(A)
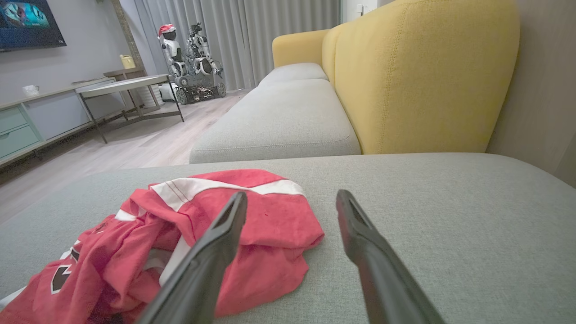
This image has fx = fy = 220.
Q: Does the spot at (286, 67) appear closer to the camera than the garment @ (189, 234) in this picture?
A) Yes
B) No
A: B) No
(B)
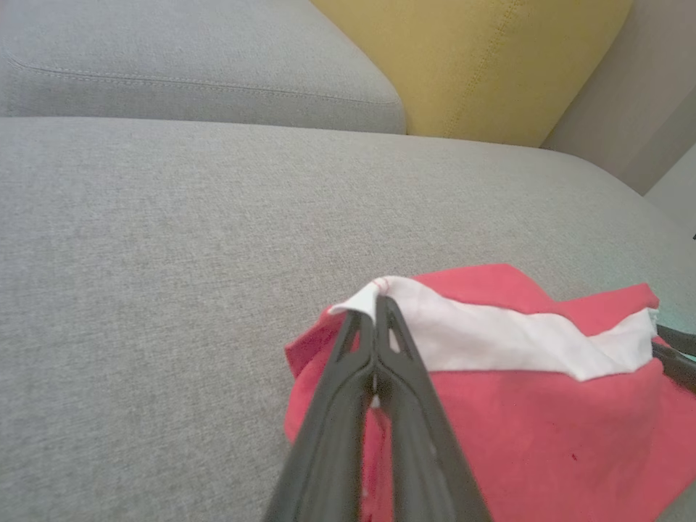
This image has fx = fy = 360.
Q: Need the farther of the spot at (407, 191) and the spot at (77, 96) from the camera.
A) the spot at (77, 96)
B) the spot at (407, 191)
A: A) the spot at (77, 96)
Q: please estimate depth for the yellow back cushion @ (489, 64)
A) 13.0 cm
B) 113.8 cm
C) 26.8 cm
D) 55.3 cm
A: D) 55.3 cm
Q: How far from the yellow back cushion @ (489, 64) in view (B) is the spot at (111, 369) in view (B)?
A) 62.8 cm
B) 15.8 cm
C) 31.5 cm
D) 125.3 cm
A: A) 62.8 cm
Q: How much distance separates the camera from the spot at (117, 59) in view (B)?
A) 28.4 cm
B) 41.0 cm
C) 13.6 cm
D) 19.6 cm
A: B) 41.0 cm
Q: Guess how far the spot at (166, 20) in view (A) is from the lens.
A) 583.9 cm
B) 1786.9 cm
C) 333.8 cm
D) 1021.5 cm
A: C) 333.8 cm
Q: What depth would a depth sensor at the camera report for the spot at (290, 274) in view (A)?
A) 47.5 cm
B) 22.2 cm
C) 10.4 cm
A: B) 22.2 cm
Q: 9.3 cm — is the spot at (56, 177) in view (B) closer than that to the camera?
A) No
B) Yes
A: A) No
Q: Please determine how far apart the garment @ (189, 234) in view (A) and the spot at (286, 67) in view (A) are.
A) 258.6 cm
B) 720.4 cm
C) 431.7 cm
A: A) 258.6 cm
